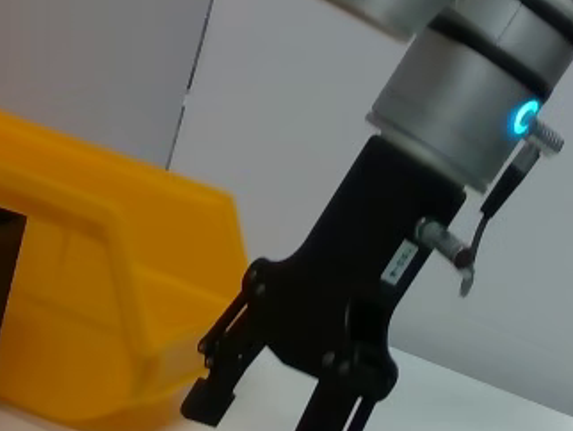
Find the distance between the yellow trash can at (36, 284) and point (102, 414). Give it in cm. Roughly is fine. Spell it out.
seven centimetres
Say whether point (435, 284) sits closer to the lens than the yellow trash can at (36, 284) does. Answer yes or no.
no
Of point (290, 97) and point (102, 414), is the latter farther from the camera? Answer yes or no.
no
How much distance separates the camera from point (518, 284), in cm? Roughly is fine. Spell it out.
ninety centimetres
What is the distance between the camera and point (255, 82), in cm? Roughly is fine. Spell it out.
ninety-four centimetres
